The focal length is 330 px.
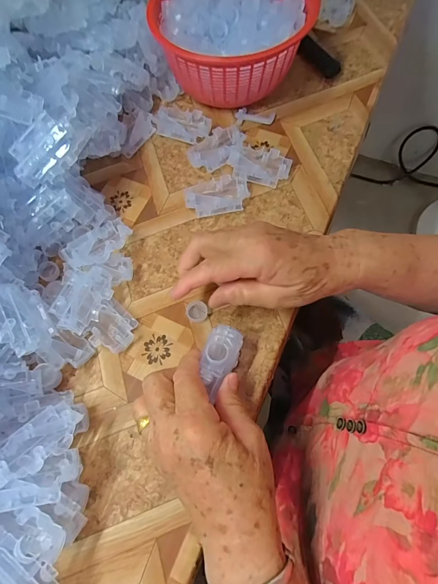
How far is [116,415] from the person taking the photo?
0.941 feet

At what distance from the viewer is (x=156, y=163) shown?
16.19 inches

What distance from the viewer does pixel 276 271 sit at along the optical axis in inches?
10.44

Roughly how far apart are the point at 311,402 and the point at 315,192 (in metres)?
0.245

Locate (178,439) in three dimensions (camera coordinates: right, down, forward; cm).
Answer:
(-2.7, 9.7, 21.3)

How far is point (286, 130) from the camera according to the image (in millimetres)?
433

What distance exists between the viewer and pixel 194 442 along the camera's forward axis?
0.208 m

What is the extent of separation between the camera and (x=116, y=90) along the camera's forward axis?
0.402 meters

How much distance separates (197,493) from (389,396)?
0.549 feet

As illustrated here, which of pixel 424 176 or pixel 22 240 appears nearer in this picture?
pixel 22 240

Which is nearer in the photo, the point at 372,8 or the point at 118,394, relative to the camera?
the point at 118,394

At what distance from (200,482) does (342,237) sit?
22.2cm

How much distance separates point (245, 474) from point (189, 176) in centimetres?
32.3

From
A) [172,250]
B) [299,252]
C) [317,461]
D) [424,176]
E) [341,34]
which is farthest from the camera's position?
[424,176]

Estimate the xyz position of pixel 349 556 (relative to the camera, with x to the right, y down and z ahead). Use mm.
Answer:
(85, 173, 214)

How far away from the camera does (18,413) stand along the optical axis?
25.6 cm

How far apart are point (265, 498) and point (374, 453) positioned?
0.311 feet

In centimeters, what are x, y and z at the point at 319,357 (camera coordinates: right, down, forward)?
(13.6, 9.1, 46.4)

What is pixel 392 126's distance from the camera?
1338 mm

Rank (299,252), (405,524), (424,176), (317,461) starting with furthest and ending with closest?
(424,176), (317,461), (299,252), (405,524)

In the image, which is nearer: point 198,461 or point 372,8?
point 198,461

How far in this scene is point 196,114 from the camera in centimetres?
43.2

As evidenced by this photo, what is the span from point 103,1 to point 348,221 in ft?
4.107
